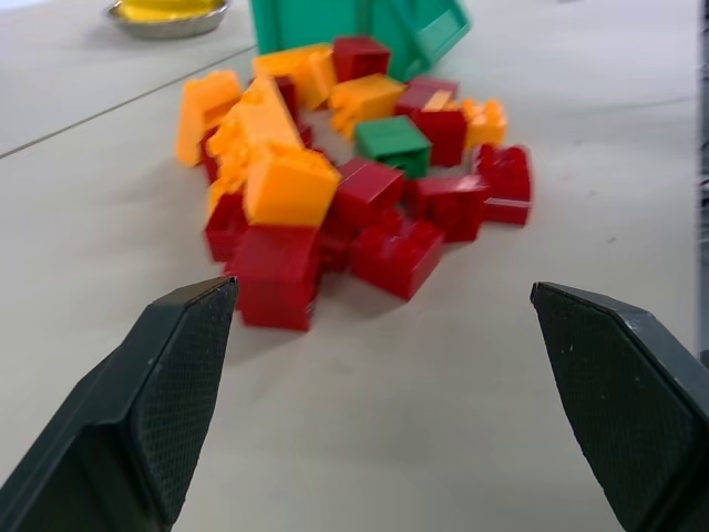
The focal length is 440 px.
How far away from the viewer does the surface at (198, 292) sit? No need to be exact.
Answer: The depth is 8 cm.
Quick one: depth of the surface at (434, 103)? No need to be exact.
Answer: 27 cm or so.
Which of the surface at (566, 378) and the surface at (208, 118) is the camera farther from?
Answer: The surface at (208, 118).
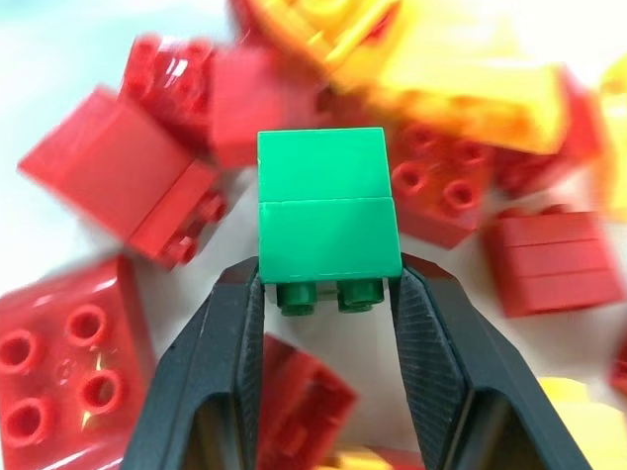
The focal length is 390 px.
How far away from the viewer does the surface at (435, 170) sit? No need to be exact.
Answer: The depth is 11 cm.
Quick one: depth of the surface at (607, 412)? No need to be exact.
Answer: 9 cm or so.
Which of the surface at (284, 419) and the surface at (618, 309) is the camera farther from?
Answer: The surface at (618, 309).
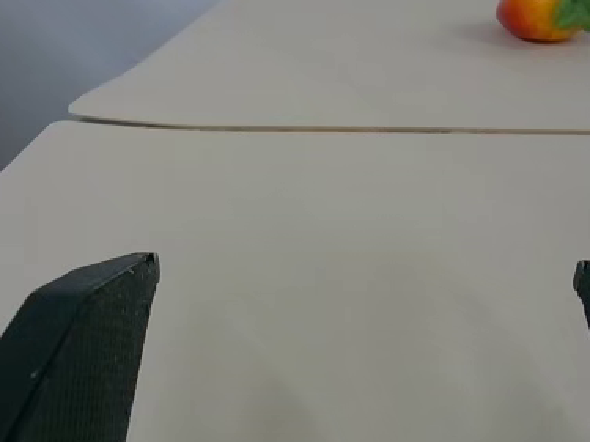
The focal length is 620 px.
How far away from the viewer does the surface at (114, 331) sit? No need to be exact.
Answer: The depth is 8 cm.
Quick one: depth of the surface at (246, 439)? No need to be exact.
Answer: 17 cm or so.
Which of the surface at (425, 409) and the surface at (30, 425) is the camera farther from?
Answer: The surface at (425, 409).
